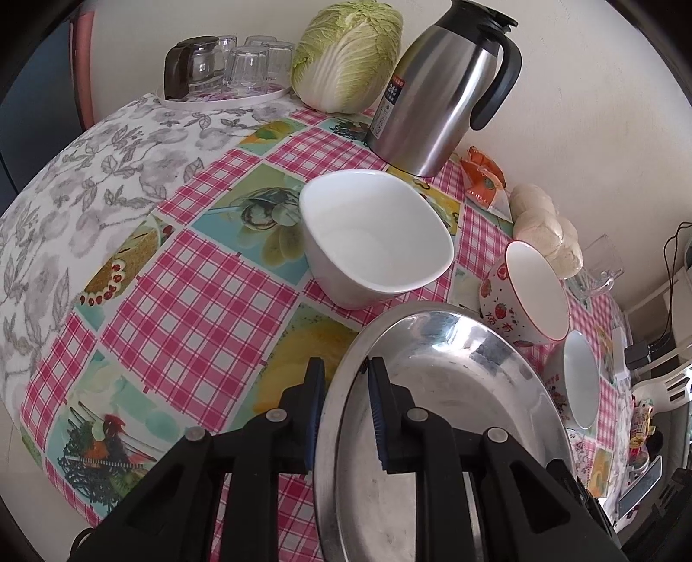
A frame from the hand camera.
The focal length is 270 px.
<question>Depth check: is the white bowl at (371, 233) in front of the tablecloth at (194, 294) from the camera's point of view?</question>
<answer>no</answer>
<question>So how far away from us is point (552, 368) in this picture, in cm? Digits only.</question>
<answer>20.2</answer>
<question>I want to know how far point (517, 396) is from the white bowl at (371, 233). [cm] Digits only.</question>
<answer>20.0</answer>
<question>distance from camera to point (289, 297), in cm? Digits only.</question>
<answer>20.2</answer>
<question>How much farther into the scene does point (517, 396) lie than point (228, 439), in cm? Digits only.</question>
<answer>10.7</answer>
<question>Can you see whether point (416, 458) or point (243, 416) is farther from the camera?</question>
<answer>point (243, 416)</answer>
